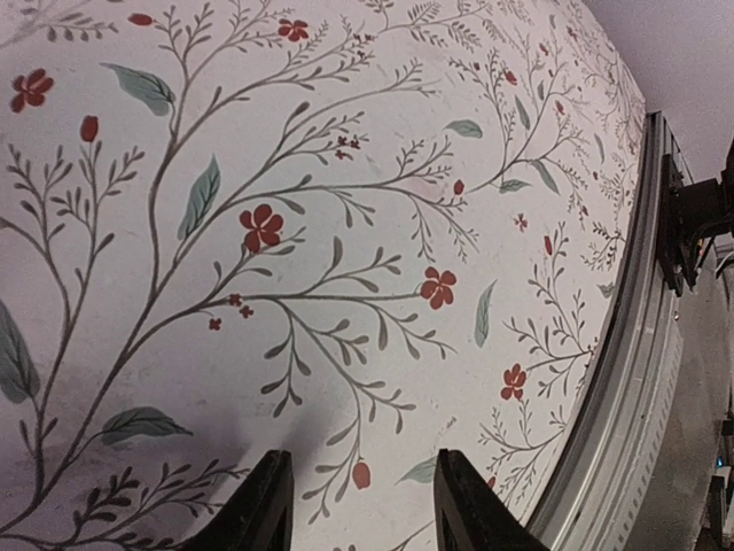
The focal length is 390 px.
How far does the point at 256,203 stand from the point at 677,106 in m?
0.631

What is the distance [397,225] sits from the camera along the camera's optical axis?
0.149m

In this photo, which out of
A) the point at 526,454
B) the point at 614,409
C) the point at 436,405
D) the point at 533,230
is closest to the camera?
the point at 436,405

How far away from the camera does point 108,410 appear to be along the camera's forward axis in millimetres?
90

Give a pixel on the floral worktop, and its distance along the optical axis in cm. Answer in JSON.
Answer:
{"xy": [344, 172], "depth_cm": 14.1}

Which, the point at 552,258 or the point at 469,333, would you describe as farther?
the point at 552,258

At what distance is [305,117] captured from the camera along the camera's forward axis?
0.136 m

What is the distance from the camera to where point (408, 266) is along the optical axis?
0.486ft

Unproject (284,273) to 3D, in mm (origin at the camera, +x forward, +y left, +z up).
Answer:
(124, 25, -1)

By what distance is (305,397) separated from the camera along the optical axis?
120 mm

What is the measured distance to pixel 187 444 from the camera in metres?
0.099

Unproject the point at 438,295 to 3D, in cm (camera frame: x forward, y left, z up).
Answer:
(15.3, -3.0, -1.0)

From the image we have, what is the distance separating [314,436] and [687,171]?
676mm

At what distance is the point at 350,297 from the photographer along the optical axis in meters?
0.134

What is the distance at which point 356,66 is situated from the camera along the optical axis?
152 mm

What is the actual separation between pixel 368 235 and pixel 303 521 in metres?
0.103

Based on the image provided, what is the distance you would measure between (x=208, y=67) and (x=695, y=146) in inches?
27.10

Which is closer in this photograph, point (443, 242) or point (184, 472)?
point (184, 472)
